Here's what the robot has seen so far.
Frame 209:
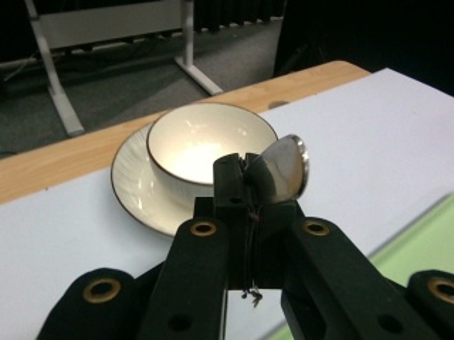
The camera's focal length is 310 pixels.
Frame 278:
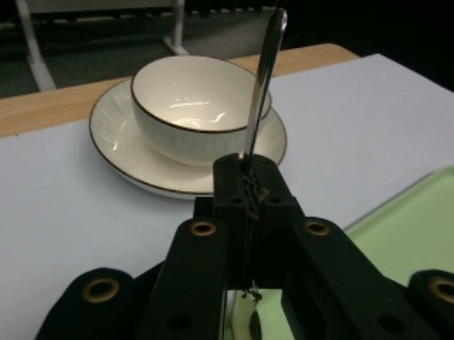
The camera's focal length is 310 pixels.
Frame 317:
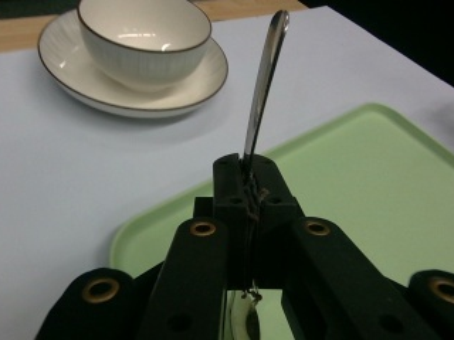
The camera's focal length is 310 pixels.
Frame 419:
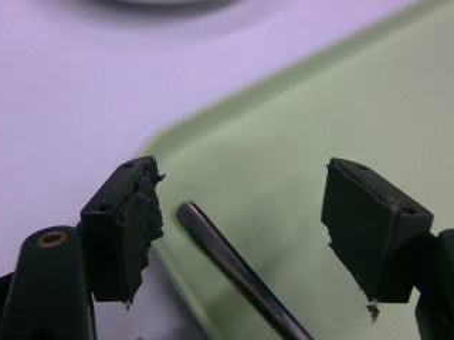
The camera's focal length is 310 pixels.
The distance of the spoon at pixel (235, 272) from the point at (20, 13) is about 215 millimeters.
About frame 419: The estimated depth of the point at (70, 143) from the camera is 148 millimeters.
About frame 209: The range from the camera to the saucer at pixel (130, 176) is 304 millimeters.
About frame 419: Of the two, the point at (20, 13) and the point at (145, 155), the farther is the point at (20, 13).
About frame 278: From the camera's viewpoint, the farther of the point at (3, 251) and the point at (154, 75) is the point at (154, 75).
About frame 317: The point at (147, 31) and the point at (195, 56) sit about 85 millimeters from each other.
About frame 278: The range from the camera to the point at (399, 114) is 434 millimeters.
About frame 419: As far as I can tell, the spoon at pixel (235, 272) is 117 millimeters from the camera.
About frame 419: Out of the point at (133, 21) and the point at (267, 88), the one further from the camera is the point at (133, 21).
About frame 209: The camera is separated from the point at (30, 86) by 1601 millimeters.
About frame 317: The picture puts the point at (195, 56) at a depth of 260 millimeters.
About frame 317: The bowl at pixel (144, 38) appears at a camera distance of 309 millimeters.
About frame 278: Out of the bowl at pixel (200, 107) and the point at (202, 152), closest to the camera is the point at (202, 152).
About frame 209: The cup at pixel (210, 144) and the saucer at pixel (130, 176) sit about 86 millimeters from each other.
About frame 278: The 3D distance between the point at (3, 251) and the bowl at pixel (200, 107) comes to 196 millimeters.
